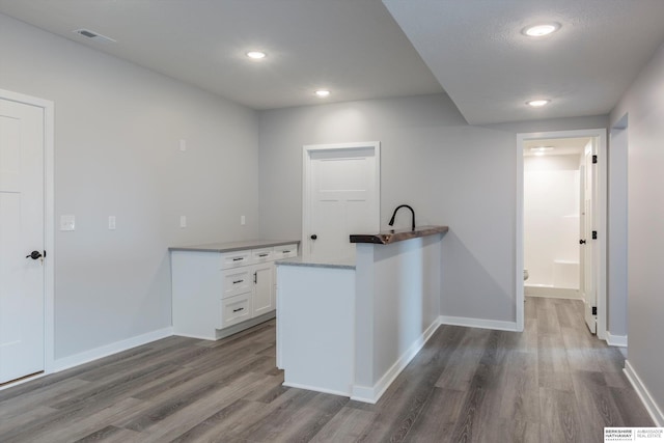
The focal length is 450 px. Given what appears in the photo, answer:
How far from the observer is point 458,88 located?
335 cm

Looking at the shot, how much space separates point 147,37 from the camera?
3.41 metres

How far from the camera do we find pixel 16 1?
2855mm

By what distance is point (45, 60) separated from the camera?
10.8 feet

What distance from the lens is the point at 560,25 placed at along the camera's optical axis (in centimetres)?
224

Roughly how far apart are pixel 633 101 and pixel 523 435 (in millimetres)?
2389

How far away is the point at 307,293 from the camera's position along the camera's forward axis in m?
3.02

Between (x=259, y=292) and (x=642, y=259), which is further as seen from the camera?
(x=259, y=292)

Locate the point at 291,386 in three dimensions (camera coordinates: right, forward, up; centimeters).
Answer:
(-28, 306, -112)

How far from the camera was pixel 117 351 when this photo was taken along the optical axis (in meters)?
3.83

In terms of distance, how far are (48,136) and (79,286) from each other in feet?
3.81

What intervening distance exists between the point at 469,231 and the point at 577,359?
1.60 metres

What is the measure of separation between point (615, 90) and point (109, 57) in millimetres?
4029

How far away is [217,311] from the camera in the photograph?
4207mm

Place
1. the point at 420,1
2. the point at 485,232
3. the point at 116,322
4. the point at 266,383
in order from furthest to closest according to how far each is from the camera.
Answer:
the point at 485,232 > the point at 116,322 > the point at 266,383 > the point at 420,1

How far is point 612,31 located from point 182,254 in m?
3.77

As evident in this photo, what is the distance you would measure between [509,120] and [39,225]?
13.8ft

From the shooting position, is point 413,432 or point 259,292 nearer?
point 413,432

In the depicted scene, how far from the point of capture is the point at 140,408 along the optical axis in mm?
2717

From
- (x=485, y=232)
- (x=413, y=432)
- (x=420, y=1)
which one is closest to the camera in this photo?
(x=420, y=1)

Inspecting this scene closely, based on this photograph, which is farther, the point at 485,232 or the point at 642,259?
the point at 485,232

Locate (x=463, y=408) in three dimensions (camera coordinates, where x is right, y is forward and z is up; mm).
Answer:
(790, 2721, -1124)

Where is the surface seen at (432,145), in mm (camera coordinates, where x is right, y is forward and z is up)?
(1090, 4918, 824)
